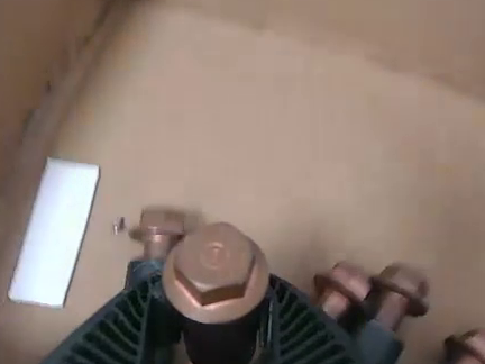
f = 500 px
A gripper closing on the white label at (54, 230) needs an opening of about 0.020 m.
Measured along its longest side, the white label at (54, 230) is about 0.052 m.
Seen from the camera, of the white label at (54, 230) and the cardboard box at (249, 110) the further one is the cardboard box.
